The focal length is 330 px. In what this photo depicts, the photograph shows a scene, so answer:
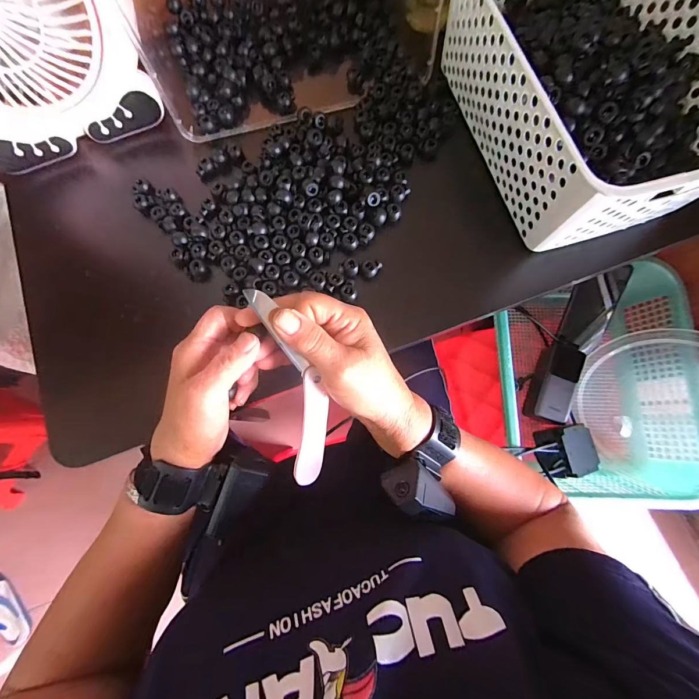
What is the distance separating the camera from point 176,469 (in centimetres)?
23.4

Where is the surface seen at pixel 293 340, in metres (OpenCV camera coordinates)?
(-0.039, -0.006, 0.222)

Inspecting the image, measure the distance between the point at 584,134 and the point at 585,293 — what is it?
38.0cm

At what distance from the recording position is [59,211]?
395 mm

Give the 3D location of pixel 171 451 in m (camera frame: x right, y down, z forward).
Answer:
(-0.127, 0.073, 0.228)

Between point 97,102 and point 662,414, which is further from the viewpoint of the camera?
point 662,414

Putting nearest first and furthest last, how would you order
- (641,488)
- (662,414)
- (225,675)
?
(225,675), (641,488), (662,414)

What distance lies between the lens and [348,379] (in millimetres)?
225

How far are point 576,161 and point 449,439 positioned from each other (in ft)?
0.761

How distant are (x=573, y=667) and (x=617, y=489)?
1.428ft

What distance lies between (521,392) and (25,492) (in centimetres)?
143.6

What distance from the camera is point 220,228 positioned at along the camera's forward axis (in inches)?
13.82

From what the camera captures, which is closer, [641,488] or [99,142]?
[99,142]

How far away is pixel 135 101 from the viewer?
363 millimetres

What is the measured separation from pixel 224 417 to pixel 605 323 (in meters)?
0.656

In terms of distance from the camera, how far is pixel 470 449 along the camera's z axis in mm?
288

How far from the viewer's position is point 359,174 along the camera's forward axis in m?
0.366

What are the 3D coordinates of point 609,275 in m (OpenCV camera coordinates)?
(0.442, -0.124, 0.567)

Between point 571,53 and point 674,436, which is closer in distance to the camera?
point 571,53

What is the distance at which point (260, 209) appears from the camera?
355 mm

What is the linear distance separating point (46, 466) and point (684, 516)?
1.925 m

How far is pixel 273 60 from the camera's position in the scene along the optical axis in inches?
15.48

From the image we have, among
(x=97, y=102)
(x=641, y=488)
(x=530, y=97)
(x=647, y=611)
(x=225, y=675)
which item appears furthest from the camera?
(x=641, y=488)
